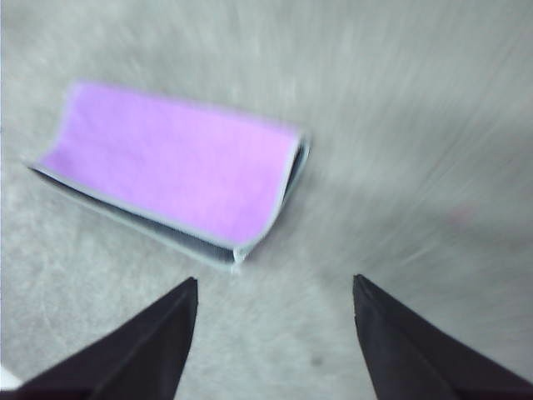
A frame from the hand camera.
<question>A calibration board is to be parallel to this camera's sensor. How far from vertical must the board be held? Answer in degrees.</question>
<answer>64</answer>
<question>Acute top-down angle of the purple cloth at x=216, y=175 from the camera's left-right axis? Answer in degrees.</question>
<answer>22</answer>
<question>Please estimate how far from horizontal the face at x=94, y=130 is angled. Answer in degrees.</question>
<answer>9</answer>
